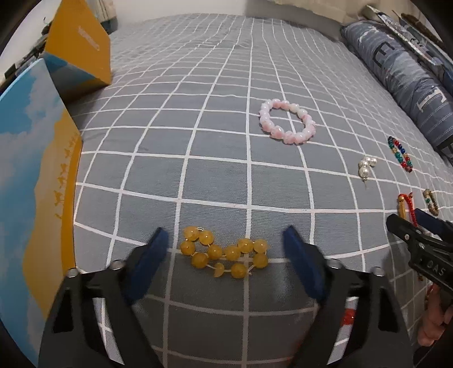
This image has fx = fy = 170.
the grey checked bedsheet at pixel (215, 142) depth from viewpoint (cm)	15.1
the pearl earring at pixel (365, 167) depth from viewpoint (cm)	14.0
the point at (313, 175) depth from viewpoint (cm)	13.7
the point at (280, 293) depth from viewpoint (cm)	9.2
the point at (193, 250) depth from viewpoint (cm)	10.4
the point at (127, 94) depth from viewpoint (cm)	20.2
